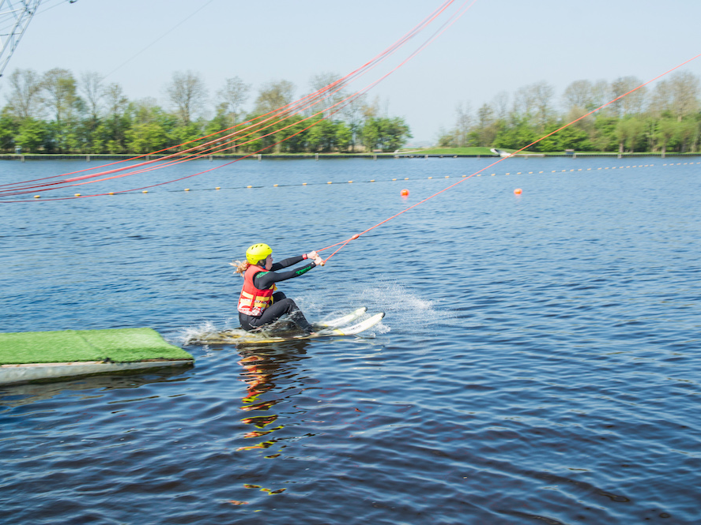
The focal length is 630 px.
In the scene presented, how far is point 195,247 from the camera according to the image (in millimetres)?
27002

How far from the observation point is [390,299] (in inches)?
685

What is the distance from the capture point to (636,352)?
41.5 ft

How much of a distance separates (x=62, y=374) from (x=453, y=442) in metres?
6.76

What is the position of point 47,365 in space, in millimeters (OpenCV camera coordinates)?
(-5168, 1754, 10709)

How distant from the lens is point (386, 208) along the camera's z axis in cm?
4338

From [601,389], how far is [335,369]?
4.65 metres

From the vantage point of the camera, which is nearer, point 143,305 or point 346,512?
point 346,512

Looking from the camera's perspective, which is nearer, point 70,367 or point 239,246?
point 70,367

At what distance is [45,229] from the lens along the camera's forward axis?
106 ft

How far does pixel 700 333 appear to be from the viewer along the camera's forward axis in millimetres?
13730

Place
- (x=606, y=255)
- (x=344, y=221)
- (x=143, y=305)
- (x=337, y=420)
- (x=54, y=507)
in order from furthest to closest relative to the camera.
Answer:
(x=344, y=221), (x=606, y=255), (x=143, y=305), (x=337, y=420), (x=54, y=507)

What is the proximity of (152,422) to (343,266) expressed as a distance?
550 inches

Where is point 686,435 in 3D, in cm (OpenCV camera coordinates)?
(477, 246, 911)

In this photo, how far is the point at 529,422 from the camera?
31.0 ft

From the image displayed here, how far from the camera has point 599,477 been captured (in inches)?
313

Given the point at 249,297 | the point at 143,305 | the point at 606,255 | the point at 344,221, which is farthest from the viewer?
the point at 344,221

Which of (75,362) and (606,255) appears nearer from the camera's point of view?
(75,362)

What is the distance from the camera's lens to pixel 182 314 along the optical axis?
15.9 meters

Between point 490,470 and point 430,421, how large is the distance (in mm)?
1556

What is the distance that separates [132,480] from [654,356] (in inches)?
385

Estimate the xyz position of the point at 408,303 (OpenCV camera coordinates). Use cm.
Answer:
(154, 110, 1696)

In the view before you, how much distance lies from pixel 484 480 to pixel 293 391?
12.9 ft
